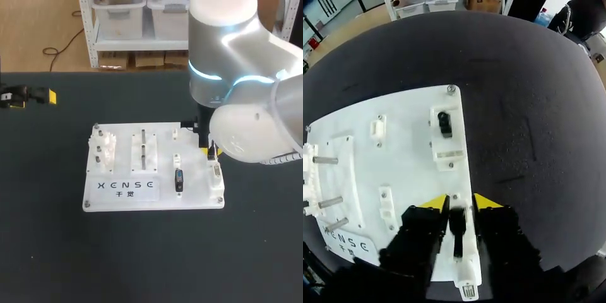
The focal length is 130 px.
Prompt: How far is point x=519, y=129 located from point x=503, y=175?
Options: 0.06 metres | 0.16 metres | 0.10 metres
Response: 0.06 metres

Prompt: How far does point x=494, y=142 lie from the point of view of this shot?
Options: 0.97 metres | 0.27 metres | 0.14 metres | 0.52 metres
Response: 0.14 metres

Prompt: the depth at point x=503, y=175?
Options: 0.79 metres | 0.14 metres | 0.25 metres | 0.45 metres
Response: 0.14 metres

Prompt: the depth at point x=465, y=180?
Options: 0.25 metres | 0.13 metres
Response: 0.13 metres

